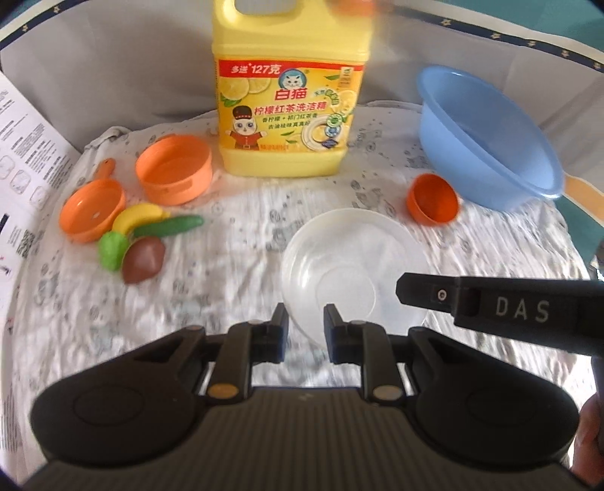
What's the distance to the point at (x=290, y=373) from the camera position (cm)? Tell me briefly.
20.7 cm from the camera.
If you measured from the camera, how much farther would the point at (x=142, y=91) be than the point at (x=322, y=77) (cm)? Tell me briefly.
Around 11.3 cm deeper.
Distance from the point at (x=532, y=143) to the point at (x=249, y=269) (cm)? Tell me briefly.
~49.6 cm
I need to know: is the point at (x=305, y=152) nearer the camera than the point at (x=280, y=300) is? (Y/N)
N
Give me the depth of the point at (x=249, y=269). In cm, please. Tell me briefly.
25.5 cm, roughly.
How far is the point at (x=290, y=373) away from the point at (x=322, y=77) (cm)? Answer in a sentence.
They're about 26.0 cm apart.
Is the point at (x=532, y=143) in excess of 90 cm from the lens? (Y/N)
N
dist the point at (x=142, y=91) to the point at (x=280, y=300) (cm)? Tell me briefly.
Approximately 38.8 cm.
